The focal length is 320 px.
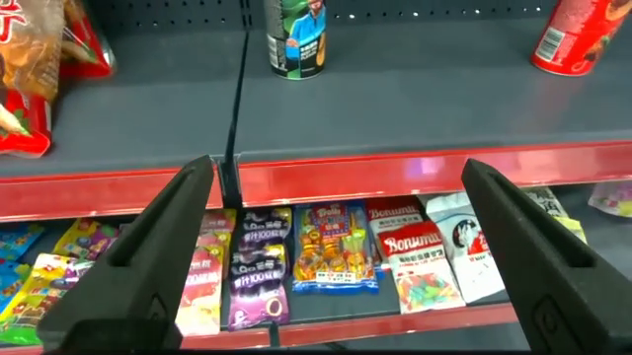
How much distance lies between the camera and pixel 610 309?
0.224 ft

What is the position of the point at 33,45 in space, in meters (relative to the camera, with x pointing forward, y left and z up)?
(0.324, 0.286, 0.139)

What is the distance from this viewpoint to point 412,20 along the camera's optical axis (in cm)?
49.6

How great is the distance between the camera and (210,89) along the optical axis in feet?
1.203

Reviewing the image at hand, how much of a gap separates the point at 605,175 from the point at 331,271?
1.409ft

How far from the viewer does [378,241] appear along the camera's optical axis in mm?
661

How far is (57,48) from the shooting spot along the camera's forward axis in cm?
36.0

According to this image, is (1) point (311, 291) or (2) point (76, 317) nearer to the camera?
(2) point (76, 317)

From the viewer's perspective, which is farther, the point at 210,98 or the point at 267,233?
the point at 267,233

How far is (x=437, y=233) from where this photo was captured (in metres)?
0.657

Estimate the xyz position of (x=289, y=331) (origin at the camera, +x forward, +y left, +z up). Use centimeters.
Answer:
(58.2, 4.8, -26.6)

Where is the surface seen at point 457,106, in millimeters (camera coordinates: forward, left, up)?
(338, -147, 81)

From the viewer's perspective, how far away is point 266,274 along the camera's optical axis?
2.056ft

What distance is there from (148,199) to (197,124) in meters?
0.085

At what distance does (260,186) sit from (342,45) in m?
0.260

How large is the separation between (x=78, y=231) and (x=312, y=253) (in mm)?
514

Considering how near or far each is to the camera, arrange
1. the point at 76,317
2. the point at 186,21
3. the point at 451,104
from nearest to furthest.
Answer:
the point at 76,317 < the point at 451,104 < the point at 186,21

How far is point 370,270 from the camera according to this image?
0.620 metres

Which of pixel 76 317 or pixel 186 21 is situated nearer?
pixel 76 317

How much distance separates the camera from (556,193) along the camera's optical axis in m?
0.793

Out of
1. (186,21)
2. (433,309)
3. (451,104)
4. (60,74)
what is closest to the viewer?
(451,104)

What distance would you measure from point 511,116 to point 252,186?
0.263m

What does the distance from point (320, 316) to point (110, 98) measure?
0.471 m
